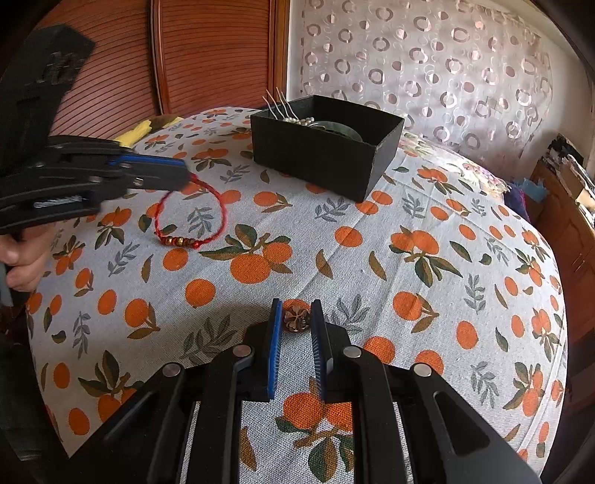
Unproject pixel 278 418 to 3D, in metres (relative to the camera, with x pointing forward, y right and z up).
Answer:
(0.090, -0.009, -0.082)

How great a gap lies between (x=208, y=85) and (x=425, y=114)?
1674 millimetres

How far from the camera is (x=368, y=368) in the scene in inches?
2.68

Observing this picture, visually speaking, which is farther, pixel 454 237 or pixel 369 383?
pixel 454 237

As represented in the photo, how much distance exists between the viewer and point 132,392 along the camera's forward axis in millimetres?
87

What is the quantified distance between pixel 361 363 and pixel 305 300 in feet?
0.219

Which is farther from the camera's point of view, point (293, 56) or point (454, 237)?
point (293, 56)

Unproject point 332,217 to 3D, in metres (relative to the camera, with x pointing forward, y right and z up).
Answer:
(0.180, 0.028, 0.026)

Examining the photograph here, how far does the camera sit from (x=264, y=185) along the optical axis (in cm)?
20.7

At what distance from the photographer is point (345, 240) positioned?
0.165 m

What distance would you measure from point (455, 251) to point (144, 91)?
1026 millimetres

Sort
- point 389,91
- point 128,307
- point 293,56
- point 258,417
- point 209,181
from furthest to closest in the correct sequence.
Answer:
point 293,56, point 389,91, point 209,181, point 128,307, point 258,417

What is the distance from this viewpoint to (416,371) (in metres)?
0.063

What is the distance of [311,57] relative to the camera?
5.135 ft

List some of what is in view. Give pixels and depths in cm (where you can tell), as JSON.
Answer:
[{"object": "orange-print tablecloth", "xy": [372, 261], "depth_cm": 15.4}, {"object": "red cord bracelet", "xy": [190, 220]}]

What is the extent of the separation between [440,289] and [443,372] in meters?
0.060

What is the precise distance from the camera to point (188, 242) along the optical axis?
155 mm

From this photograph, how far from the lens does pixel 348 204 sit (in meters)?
0.191
